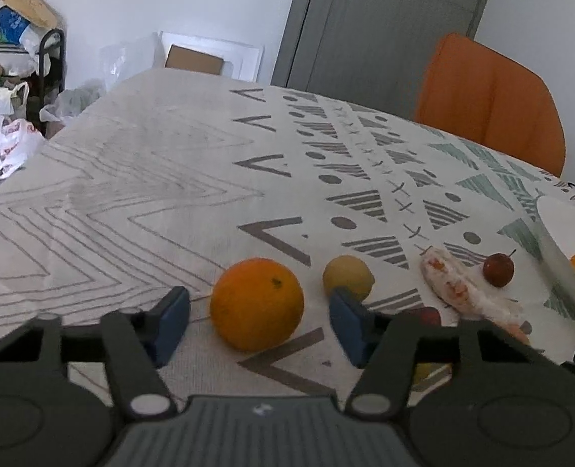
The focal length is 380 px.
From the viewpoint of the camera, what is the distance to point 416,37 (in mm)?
1512

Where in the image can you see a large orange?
(256, 303)

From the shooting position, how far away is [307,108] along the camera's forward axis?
1.413 ft

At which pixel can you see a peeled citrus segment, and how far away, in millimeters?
(453, 287), 220 millimeters

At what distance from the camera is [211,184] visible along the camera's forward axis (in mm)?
255

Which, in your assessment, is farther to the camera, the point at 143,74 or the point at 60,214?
the point at 143,74

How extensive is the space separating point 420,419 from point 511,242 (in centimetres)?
31.4

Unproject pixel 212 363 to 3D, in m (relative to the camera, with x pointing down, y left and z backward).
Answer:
(0.056, 0.031, -0.154)

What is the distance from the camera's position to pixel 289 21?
1.44m

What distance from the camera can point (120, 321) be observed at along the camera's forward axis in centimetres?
9.0

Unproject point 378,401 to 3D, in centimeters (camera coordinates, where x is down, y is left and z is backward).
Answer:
(3.1, -1.7, -6.4)

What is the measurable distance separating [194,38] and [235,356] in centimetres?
161.2

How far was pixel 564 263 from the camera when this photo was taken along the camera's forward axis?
0.809ft

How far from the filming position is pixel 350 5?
1412 millimetres

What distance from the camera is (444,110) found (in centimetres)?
69.8

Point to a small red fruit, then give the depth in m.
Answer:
[499, 271], 0.252 m

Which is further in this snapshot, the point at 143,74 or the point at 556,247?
the point at 143,74

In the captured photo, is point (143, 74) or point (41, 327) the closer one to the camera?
point (41, 327)

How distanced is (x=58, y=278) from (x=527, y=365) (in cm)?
18.8

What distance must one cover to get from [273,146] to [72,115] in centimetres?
134.2

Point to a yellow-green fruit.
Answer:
(348,276)
